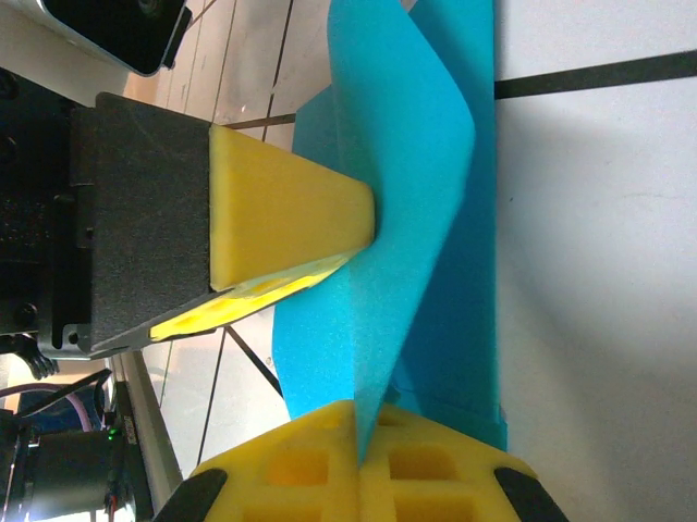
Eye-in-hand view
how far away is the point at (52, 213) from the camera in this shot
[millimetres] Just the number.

105

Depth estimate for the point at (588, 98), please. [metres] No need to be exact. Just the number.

0.07

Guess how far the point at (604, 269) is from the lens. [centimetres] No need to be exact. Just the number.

7

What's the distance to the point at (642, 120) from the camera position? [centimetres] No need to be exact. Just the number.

7

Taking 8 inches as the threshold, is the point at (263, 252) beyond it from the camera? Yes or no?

no

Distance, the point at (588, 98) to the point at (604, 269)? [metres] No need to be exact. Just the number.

0.03

